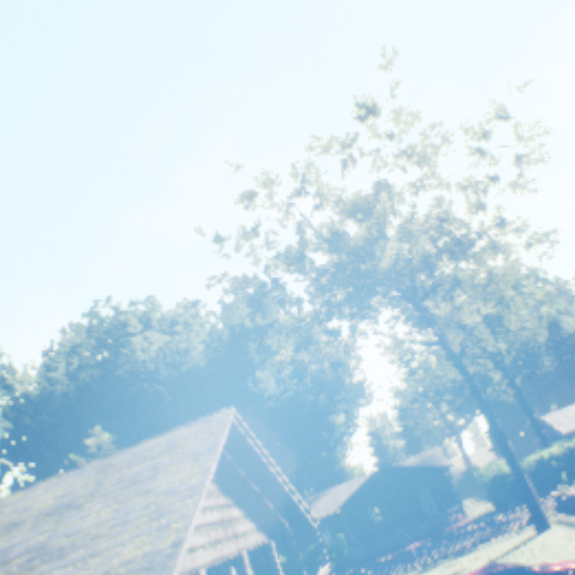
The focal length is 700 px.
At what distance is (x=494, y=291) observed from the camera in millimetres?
73929

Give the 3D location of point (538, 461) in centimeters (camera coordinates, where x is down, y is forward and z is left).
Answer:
(1349, 5355, -1928)

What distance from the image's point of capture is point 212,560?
957cm

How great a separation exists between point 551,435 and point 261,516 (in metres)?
67.9

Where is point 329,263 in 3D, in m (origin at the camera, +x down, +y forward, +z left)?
(-1.31, 41.54, -2.50)

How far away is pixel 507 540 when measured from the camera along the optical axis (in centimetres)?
3644

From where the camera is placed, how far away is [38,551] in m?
8.32

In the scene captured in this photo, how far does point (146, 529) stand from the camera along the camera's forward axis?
7536 mm

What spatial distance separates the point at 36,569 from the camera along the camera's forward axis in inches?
304

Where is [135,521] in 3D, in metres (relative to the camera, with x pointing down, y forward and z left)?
(2.67, 7.98, 1.71)

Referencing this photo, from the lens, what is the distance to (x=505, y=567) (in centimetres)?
1937

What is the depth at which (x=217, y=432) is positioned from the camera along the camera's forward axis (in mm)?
10552

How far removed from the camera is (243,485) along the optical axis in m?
13.2

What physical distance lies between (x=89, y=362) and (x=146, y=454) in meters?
70.4
